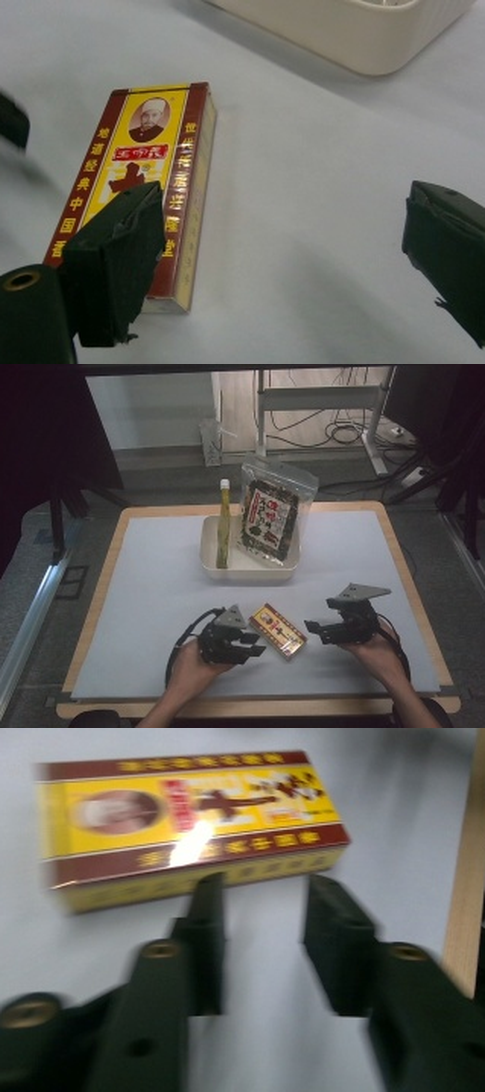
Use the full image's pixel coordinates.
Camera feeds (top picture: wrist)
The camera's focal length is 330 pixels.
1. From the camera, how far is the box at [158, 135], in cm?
16.8 cm
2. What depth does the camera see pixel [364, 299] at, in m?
0.134 m
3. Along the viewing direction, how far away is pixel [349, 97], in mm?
198 mm
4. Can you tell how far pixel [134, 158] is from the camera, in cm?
16.2 cm
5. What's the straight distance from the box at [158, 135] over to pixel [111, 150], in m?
0.024 m
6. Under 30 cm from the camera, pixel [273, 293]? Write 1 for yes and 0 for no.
1
